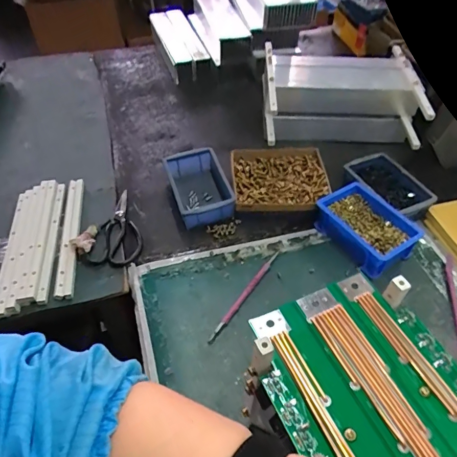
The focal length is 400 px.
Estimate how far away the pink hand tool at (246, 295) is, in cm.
59.4
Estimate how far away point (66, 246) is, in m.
0.648
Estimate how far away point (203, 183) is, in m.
0.678
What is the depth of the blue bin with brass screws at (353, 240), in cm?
64.9
